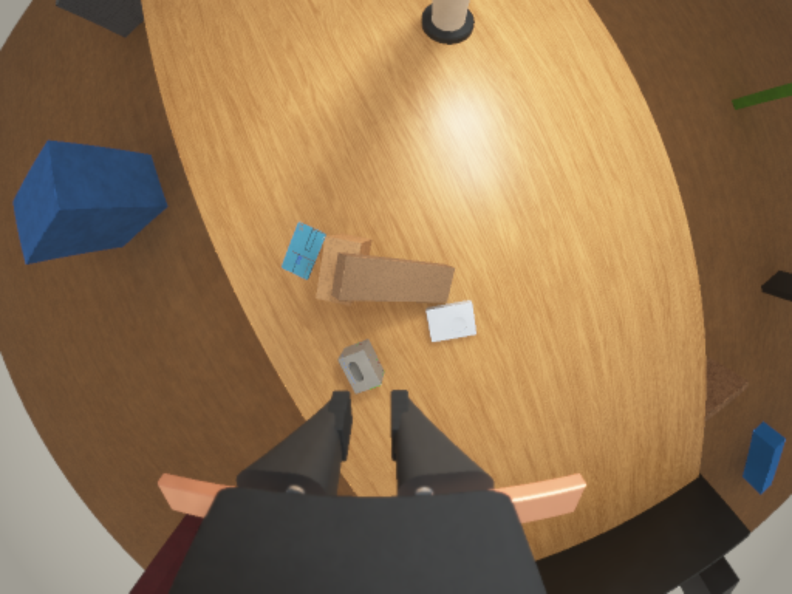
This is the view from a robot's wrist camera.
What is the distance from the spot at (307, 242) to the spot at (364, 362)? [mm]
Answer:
220
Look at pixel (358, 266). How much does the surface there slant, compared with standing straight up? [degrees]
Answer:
50
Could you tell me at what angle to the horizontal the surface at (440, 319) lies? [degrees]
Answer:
0
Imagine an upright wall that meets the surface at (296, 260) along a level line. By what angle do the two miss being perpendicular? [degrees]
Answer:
0
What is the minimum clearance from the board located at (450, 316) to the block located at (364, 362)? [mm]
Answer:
100
